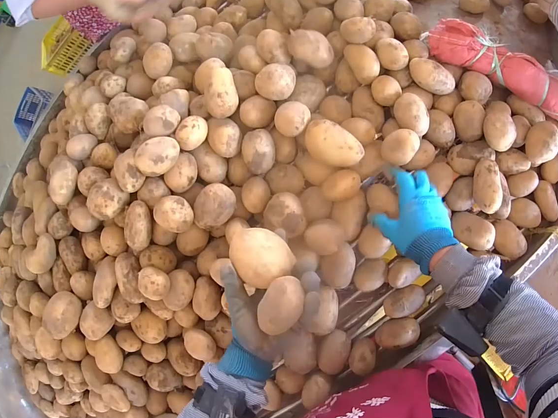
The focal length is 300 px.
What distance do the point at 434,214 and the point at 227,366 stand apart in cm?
32.8

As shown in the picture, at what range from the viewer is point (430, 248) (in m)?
0.328

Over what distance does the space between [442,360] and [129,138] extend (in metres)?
0.646

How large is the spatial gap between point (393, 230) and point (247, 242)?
0.186 meters

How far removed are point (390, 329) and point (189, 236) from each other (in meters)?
0.347

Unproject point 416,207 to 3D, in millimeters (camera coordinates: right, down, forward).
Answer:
(172, -5, 355)

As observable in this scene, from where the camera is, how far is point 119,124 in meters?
0.441

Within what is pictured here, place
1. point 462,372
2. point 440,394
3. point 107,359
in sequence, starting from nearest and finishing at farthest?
point 440,394 → point 462,372 → point 107,359

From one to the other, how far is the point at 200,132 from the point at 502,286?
0.446 metres

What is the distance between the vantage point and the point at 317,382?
1.435 feet

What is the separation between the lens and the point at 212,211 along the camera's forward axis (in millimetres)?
428

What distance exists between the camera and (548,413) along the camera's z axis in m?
0.136

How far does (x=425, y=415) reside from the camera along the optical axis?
0.200 m

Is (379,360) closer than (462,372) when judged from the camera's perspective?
No

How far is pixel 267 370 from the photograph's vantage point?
355 millimetres

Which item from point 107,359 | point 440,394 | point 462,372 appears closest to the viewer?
point 440,394

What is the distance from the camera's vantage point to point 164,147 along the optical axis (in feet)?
1.309

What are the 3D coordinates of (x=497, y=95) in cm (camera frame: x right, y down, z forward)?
(38.8, -22.4, 42.4)

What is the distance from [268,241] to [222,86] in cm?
24.3

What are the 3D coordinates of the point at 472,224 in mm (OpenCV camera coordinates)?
(292, 18, 393)

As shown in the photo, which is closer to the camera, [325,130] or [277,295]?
[277,295]

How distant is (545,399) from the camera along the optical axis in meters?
0.154

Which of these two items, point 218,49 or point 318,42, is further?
point 218,49
